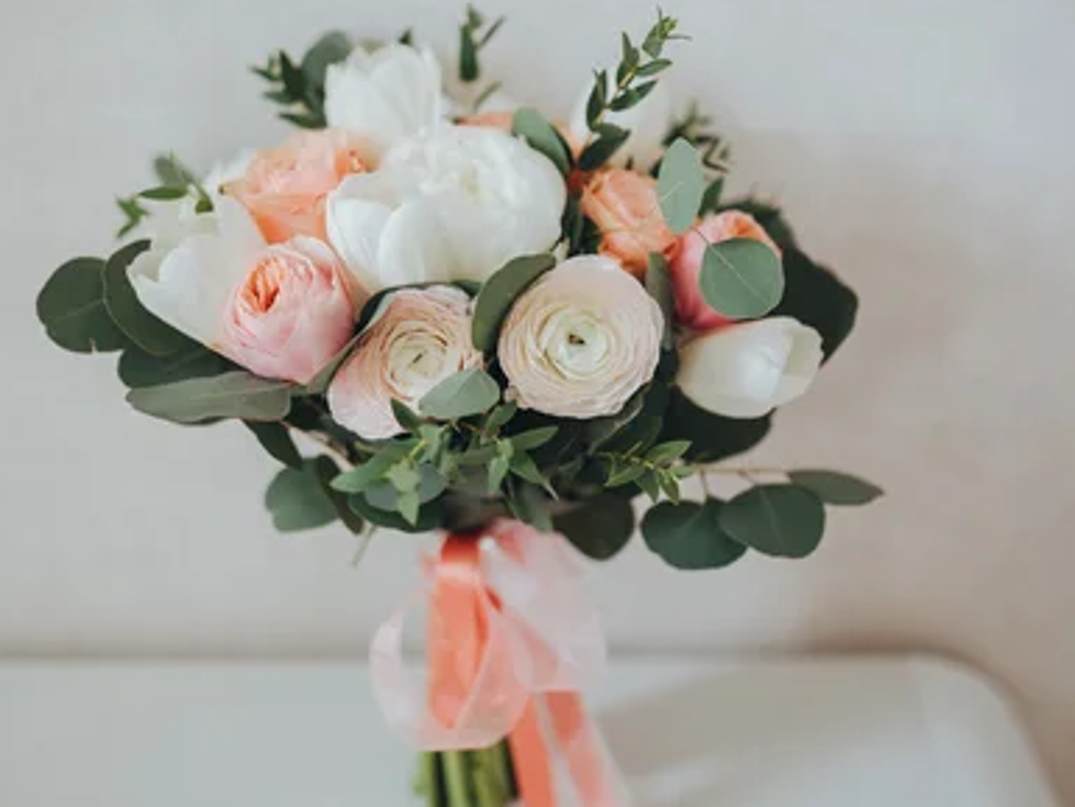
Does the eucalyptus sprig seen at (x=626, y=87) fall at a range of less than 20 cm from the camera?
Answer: no
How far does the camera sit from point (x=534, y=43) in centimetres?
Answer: approx. 64.5 cm
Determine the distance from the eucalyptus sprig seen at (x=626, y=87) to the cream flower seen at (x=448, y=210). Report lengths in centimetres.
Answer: approx. 8.5 cm
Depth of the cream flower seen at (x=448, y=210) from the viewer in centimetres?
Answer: approx. 46.9 cm
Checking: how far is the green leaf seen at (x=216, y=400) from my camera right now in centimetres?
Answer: approx. 47.5 cm
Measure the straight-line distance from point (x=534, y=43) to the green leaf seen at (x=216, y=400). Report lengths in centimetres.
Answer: approx. 27.6 cm
